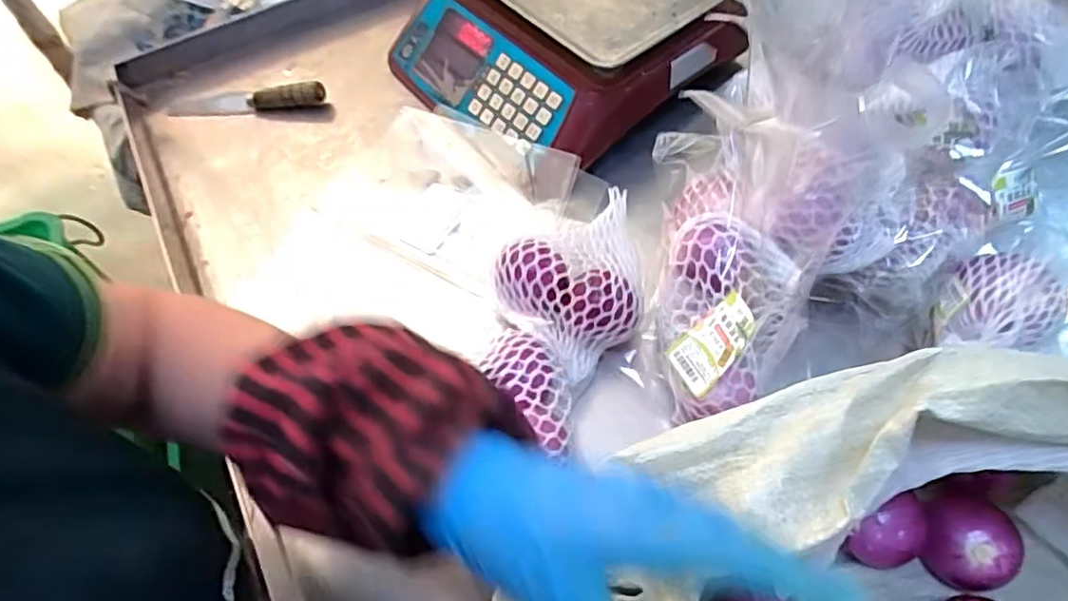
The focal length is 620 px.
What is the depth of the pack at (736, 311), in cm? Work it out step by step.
Endpoints: (699, 174), (749, 401)
Physical span ≈ 20.3 cm
Apparent span = √((749 − 699)² + (401 − 174)²) = 232 px
Depth = focal length × physical span ÷ apparent span = 620 × 20.3 ÷ 232 = 54.2 cm
